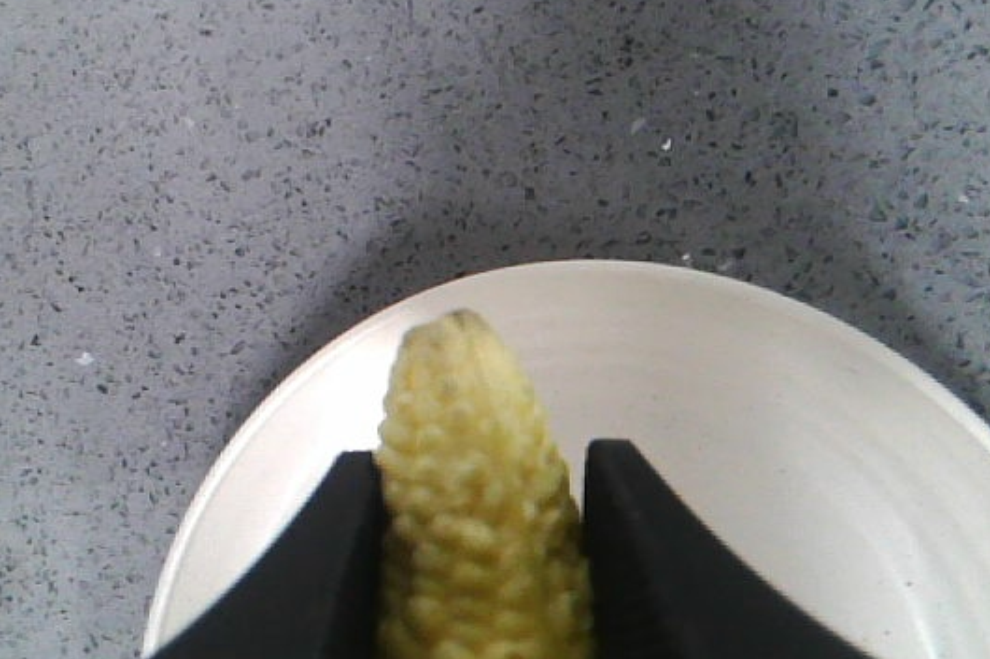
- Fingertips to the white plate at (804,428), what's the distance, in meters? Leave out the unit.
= 0.082
